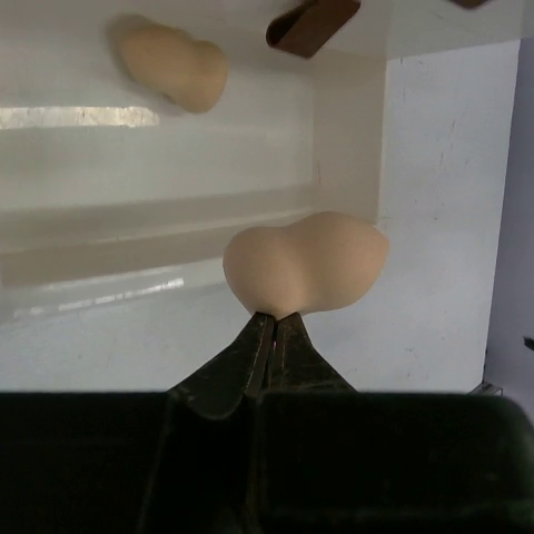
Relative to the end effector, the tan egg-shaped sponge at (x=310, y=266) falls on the right.
